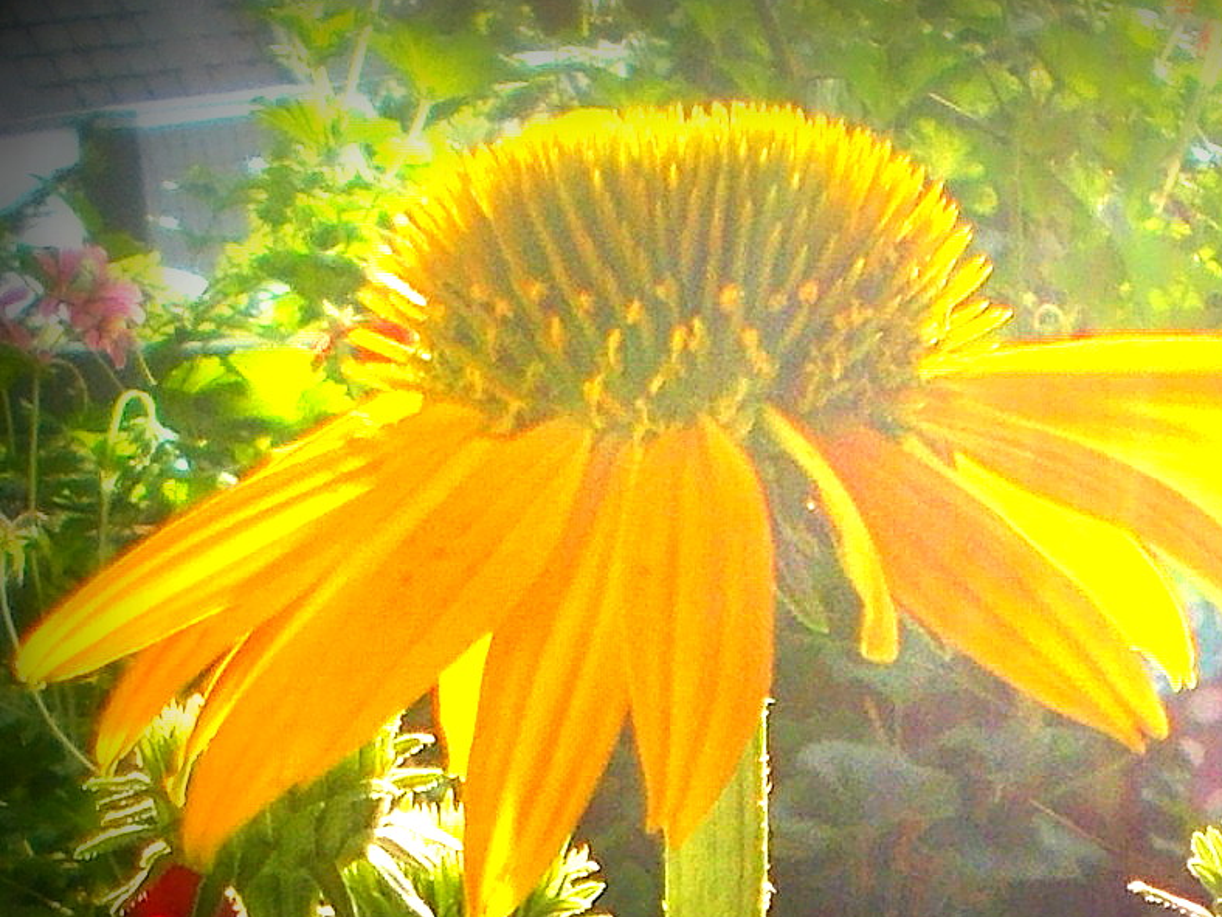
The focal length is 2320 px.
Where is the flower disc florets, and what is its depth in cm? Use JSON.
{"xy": [675, 270], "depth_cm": 14.0}
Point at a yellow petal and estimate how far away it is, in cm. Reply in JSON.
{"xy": [1187, 391], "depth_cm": 15.2}
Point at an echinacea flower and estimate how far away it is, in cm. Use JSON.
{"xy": [666, 475], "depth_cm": 13.7}
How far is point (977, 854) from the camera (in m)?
0.156
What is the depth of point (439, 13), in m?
0.157
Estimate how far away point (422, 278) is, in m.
0.145
